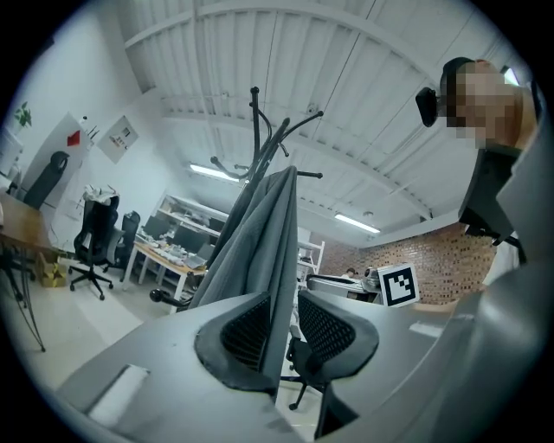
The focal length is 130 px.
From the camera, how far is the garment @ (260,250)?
0.6 ft
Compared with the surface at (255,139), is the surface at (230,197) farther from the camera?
Yes
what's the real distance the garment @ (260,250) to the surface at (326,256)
20.3 ft
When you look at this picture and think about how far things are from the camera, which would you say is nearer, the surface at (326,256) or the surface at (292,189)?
The surface at (292,189)
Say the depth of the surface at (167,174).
7.9 ft
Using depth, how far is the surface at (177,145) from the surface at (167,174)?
2.4 ft
